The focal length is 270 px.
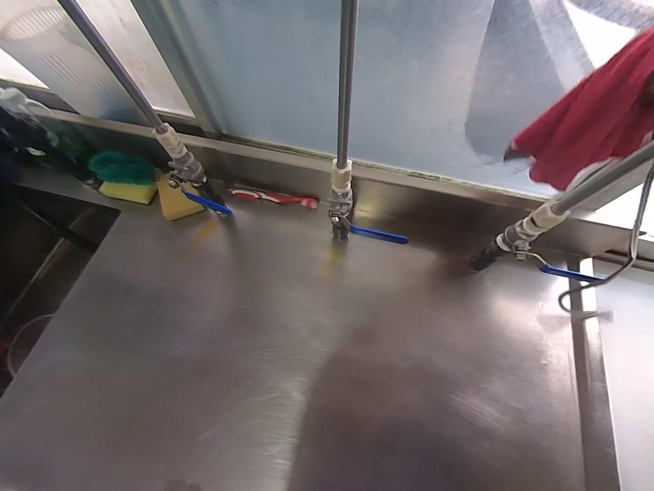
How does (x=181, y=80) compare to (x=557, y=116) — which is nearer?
(x=557, y=116)

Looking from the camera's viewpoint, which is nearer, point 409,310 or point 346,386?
point 346,386

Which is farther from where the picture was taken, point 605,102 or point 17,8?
point 17,8

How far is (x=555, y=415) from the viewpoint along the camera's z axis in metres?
0.400

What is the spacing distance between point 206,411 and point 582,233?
704mm

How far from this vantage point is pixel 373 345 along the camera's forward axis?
1.510 ft

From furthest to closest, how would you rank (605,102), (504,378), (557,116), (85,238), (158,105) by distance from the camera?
(85,238) > (158,105) > (504,378) > (557,116) > (605,102)

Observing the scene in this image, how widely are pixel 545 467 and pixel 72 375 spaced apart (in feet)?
2.427

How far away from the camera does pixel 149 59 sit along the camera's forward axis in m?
0.524

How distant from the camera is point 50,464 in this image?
400 millimetres

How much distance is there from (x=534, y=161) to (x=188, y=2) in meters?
0.562

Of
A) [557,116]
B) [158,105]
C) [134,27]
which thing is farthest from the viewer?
[158,105]

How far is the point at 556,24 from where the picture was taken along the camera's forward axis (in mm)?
1189

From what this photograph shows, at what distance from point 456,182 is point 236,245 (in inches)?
18.09

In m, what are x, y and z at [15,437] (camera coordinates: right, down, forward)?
(-0.466, 0.287, 0.411)

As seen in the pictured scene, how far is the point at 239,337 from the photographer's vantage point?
47.5 cm

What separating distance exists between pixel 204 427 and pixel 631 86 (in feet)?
2.191

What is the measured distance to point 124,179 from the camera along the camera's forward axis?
1.746 ft

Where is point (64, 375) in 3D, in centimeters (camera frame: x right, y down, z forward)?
(-44.5, 21.9, 46.5)

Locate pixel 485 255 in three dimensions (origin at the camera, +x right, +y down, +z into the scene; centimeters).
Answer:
(25.8, 1.6, 44.7)

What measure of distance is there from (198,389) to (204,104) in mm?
510

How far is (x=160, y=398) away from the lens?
452mm

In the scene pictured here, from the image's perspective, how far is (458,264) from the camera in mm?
512
